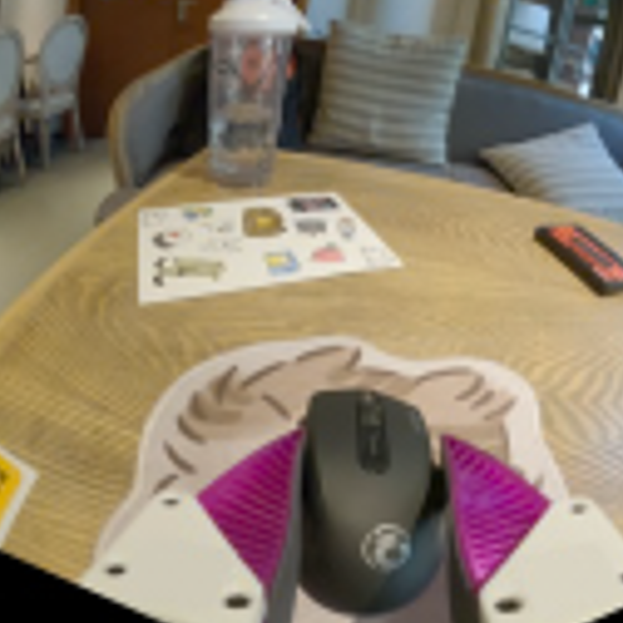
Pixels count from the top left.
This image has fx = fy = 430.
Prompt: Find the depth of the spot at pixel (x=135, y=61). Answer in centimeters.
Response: 257.2 cm

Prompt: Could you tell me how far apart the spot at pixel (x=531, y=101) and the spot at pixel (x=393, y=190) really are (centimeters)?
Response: 104.0 cm

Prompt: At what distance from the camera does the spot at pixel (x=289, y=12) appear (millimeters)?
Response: 364 mm

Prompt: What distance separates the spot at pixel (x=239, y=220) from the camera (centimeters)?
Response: 41.4 cm

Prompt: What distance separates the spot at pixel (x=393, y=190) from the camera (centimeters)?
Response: 50.7 cm

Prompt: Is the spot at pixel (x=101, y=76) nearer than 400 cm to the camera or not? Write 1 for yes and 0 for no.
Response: 1

